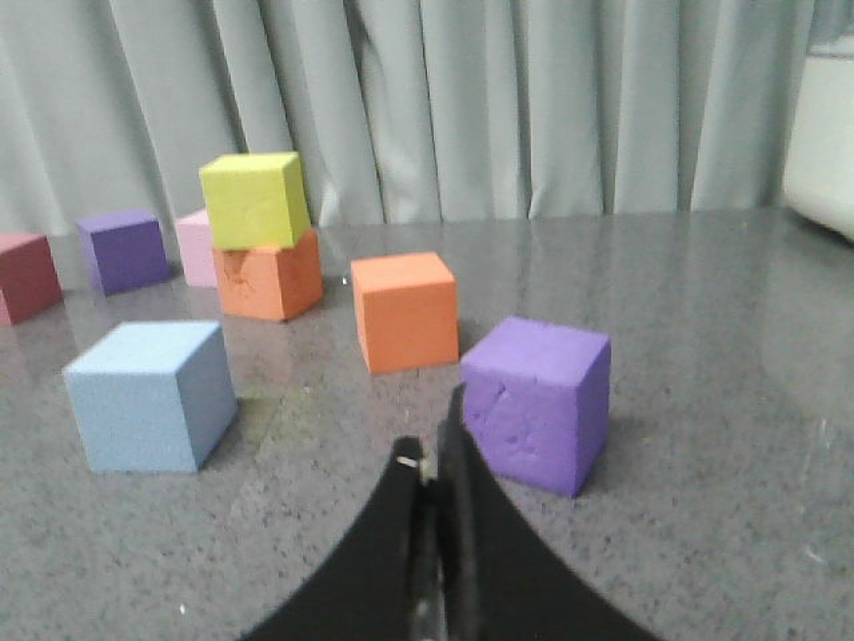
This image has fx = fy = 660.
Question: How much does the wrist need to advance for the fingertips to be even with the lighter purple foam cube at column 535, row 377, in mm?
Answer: 171mm.

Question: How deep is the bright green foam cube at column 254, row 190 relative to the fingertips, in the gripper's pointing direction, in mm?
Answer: 390mm.

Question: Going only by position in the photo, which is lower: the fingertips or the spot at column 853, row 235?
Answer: The fingertips.

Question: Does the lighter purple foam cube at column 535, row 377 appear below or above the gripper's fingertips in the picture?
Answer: Above.

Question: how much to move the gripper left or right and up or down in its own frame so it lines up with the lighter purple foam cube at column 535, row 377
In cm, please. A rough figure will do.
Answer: 5cm right; 6cm down.

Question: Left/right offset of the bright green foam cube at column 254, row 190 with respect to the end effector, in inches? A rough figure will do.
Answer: 5in left.

